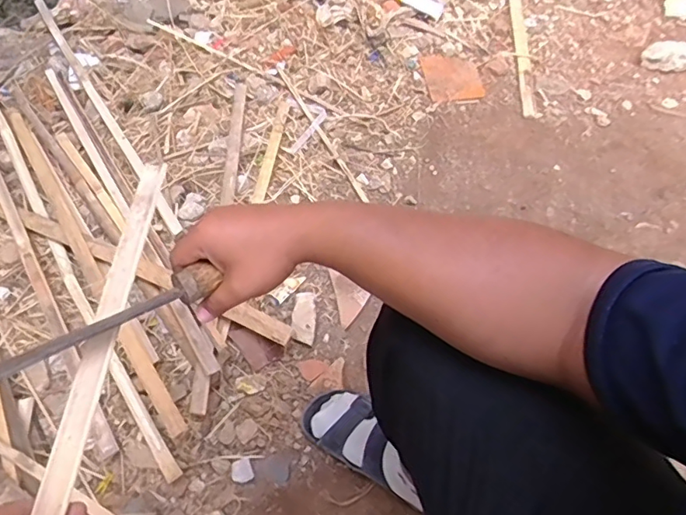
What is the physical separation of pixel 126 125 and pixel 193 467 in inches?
28.14

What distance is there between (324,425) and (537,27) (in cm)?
114.3

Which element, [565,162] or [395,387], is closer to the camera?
[395,387]

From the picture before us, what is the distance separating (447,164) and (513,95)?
0.836ft

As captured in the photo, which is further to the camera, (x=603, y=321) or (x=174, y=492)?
(x=174, y=492)

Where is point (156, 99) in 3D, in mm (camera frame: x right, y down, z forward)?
(-417, -350, 1108)

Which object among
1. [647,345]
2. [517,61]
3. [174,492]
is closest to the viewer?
[647,345]

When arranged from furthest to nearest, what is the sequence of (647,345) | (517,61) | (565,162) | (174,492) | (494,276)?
(517,61), (565,162), (174,492), (494,276), (647,345)

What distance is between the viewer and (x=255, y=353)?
86.8 centimetres

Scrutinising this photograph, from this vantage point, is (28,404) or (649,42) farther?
(649,42)

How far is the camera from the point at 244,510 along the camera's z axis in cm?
76.6

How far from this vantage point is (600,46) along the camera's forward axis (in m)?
1.385

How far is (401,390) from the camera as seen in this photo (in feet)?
1.570

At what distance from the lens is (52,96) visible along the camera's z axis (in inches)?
44.06

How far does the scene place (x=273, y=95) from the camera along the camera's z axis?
1147mm

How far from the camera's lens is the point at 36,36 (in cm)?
121.6

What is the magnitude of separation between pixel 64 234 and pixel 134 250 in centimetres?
55.1

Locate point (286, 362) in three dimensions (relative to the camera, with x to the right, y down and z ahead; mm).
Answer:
(-99, 175, 877)

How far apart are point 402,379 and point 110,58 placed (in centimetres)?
108.5

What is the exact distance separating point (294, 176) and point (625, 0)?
112.7 cm

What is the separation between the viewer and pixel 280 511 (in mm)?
776

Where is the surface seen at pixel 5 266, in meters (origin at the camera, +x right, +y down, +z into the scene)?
(-0.625, 0.017, 0.896)

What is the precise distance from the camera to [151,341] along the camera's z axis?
0.855 meters
